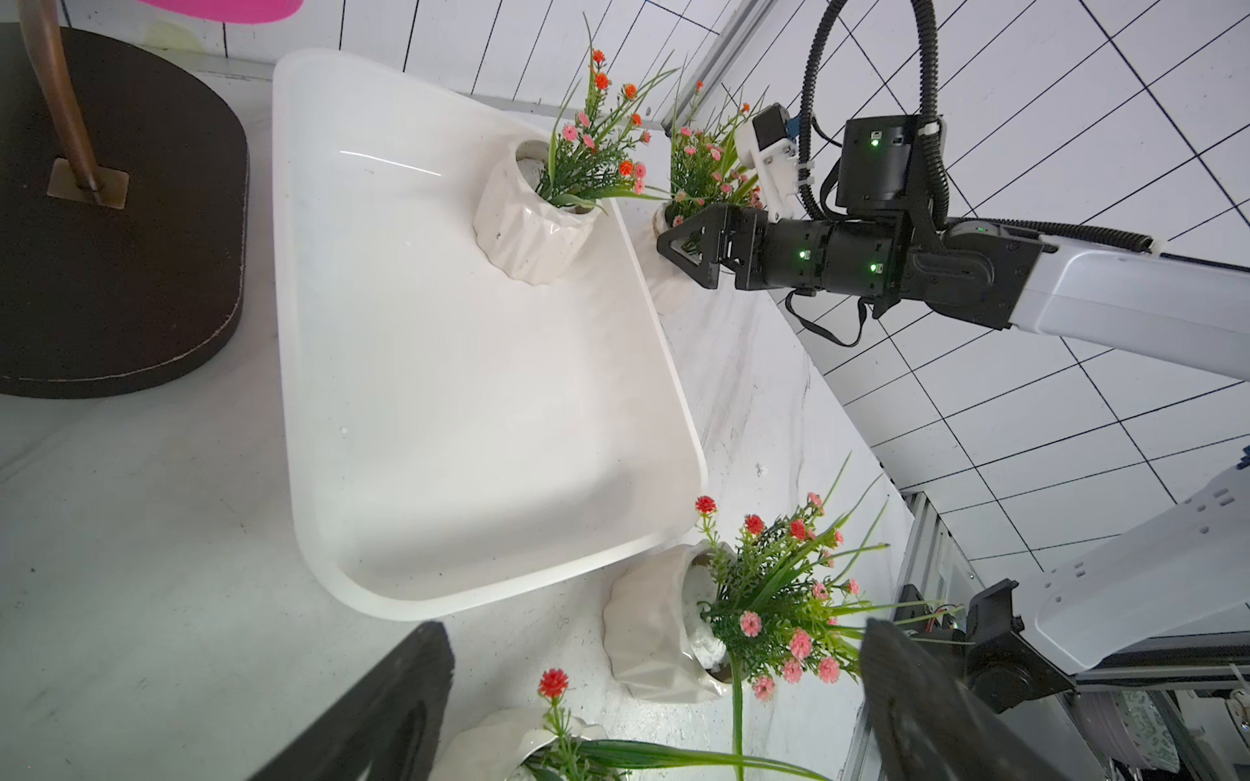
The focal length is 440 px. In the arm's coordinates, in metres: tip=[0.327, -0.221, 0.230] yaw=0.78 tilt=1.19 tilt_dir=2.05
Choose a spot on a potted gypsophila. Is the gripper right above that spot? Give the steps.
Potted gypsophila: pixel (527, 744)
Going straight down, the gripper lands at: (414, 691)
Error right in the picture: about 0.034 m
Error up in the picture: about -0.021 m
Picture right, in the arm's axes = (cos(yaw), sin(yaw)) = (cos(0.78), sin(0.78)) = (0.711, 0.703)
Picture up, in the arm's axes = (-sin(yaw), cos(yaw)) = (-0.703, 0.711)
Move = error right * picture right + error up * picture up = 0.034 * (0.711, 0.703) + (-0.021) * (-0.703, 0.711) = (0.039, 0.009) m
New position = tip + move = (0.327, -0.221) + (0.039, 0.009) = (0.366, -0.212) m
Distance to move = sqrt(0.039^2 + 0.009^2) = 0.040 m
Lined up (within 0.02 m)? 0.040 >= 0.02, so no
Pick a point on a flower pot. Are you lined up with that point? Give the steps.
Flower pot: pixel (531, 237)
Going straight down, the gripper lands at: (414, 691)
Error right in the picture: about -0.006 m (as if seen from straight overhead; perspective puts the point's pixel right of the landing spot)
Error up in the picture: about 0.293 m
Picture right, in the arm's axes = (cos(yaw), sin(yaw)) = (cos(0.78), sin(0.78)) = (0.711, 0.703)
Picture up, in the arm's axes = (-sin(yaw), cos(yaw)) = (-0.703, 0.711)
Move = error right * picture right + error up * picture up = -0.006 * (0.711, 0.703) + 0.293 * (-0.703, 0.711) = (-0.210, 0.204) m
New position = tip + move = (0.327, -0.221) + (-0.210, 0.204) = (0.117, -0.017) m
Distance to move = sqrt((-0.210)^2 + 0.204^2) = 0.293 m
Lined up (within 0.02 m)? 0.293 >= 0.02, so no
